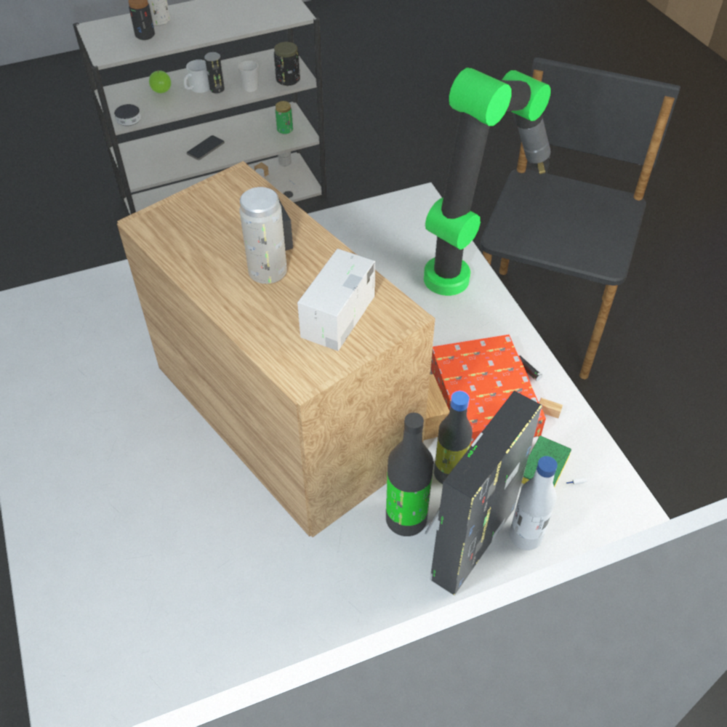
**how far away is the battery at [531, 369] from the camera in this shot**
about 1.74 m

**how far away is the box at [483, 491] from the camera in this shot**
about 1.23 m

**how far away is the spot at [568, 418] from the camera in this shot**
about 1.68 m

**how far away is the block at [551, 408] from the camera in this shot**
about 1.66 m

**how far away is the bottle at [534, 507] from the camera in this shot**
about 1.39 m

